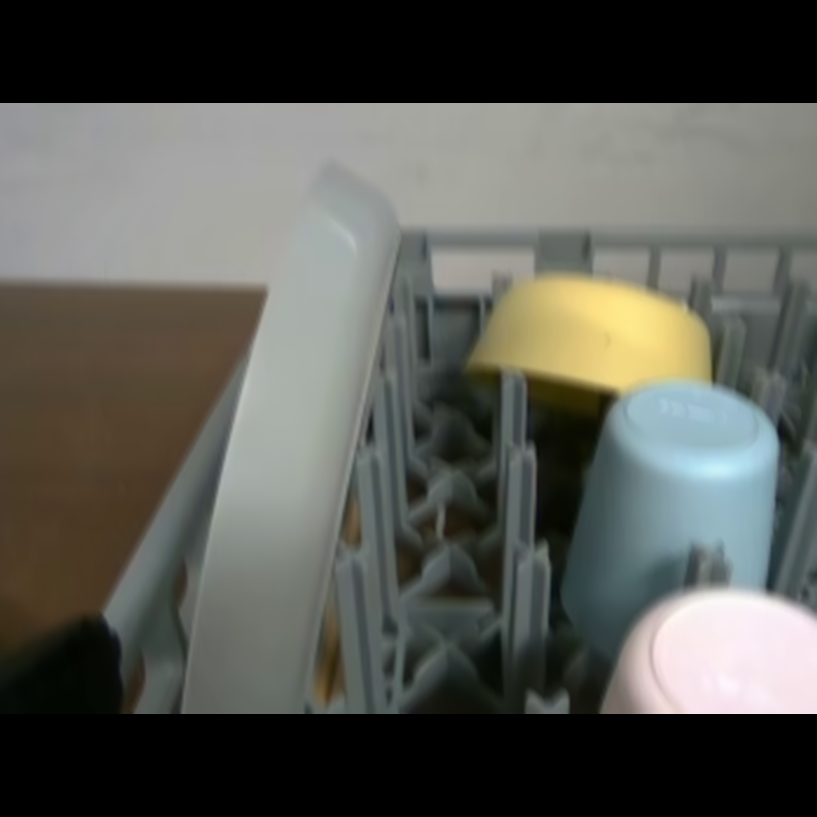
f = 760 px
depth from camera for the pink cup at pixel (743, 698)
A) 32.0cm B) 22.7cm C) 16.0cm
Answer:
C) 16.0cm
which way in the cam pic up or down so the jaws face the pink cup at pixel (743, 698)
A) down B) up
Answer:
A) down
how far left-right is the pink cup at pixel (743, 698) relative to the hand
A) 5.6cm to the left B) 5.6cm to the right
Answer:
B) 5.6cm to the right
